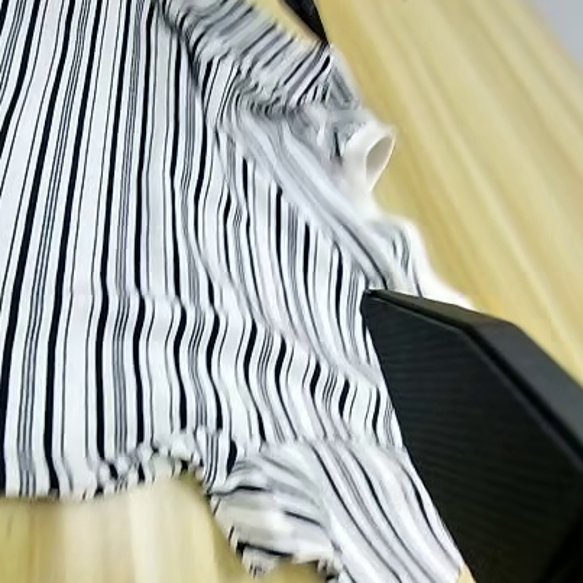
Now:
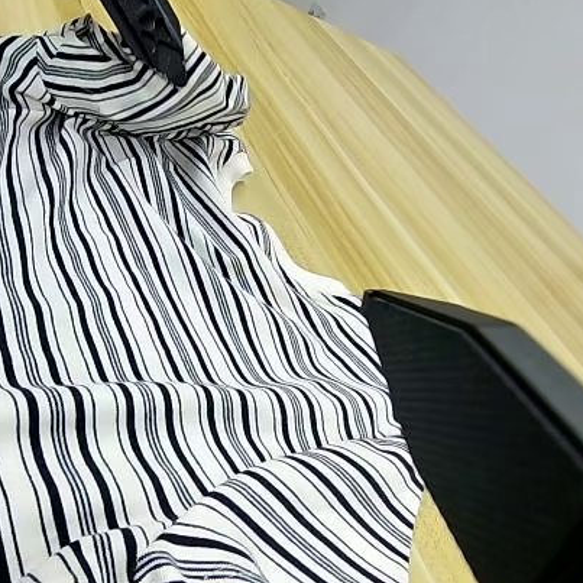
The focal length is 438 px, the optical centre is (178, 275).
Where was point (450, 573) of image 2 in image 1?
hidden
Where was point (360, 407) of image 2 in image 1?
hidden
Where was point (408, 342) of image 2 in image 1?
on the gripper
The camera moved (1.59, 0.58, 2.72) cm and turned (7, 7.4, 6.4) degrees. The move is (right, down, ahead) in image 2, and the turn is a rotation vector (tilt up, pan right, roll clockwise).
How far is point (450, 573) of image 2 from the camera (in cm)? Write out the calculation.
Match in image 1: hidden, so can't triangulate
Depth ≈ 20.2 cm
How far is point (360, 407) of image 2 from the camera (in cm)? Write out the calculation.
Match in image 1: hidden, so can't triangulate
Depth ≈ 22.8 cm
